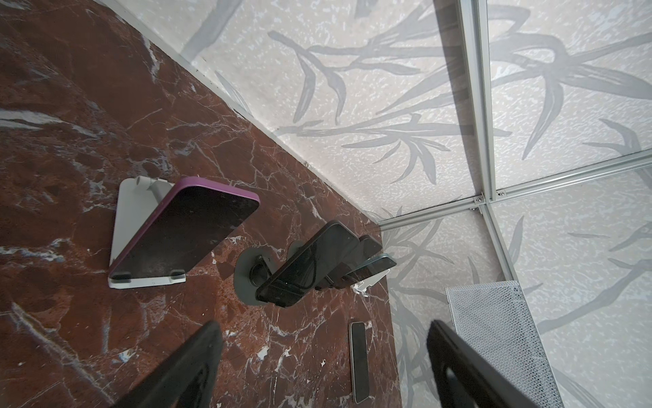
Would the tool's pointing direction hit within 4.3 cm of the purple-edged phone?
no
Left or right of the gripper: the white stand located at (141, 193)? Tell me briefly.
Confirmed: left.
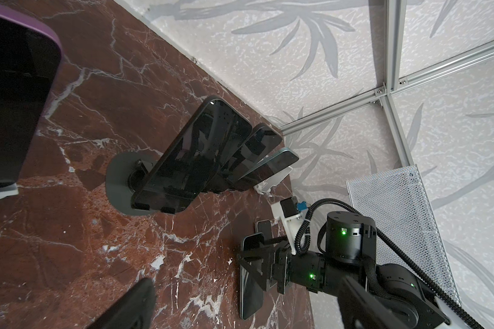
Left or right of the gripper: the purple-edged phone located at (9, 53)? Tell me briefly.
Confirmed: left.
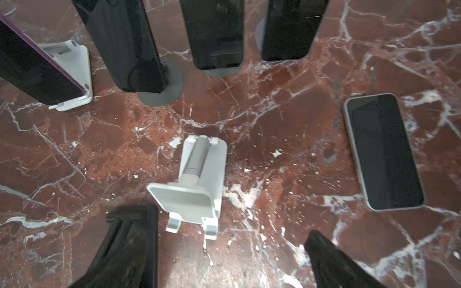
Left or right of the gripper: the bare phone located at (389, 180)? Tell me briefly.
Confirmed: right.
